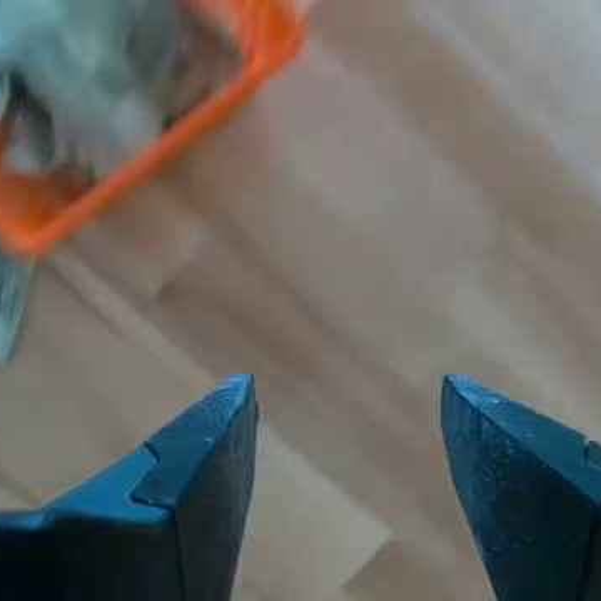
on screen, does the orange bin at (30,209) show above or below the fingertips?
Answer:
above
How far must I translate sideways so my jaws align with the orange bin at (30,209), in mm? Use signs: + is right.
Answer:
-101
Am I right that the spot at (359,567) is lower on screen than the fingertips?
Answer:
yes
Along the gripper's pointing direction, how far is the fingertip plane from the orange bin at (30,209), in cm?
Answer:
8.3
